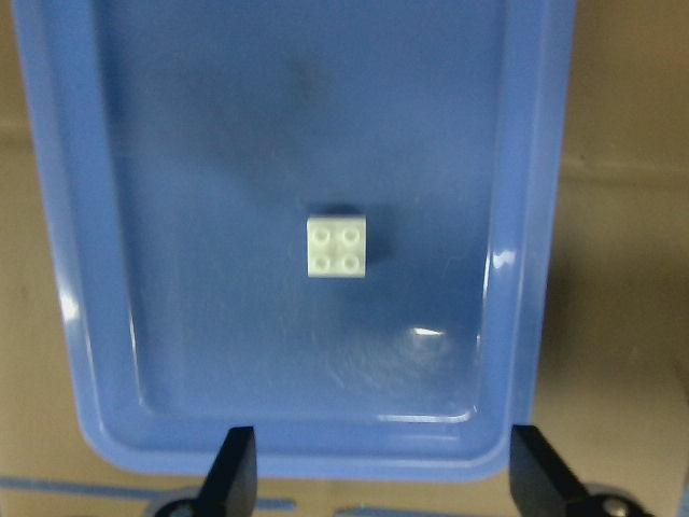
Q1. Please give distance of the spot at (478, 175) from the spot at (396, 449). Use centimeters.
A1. 16.9 centimeters.

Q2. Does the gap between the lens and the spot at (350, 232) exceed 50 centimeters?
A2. No.

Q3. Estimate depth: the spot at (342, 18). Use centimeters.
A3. 25.8 centimeters.

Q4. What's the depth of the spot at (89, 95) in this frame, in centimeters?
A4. 26.5 centimeters.

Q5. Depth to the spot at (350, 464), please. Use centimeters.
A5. 29.5 centimeters.

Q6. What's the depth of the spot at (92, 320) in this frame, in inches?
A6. 11.0 inches.

